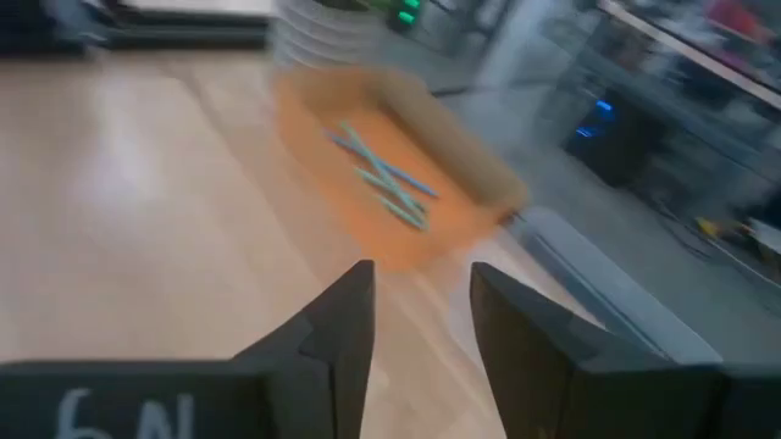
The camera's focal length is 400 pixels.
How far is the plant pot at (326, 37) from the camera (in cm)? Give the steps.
Actual span ≈ 13.6 cm
Opposite edges: (273, 33), (380, 33)
Span in the image = 380 - 273 = 107 px
Depth = focal length * actual span / span in the image = 400 * 13.6 / 107 = 50.8 cm
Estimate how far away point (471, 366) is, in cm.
33.7
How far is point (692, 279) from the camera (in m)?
2.180
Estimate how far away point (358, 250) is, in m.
0.385
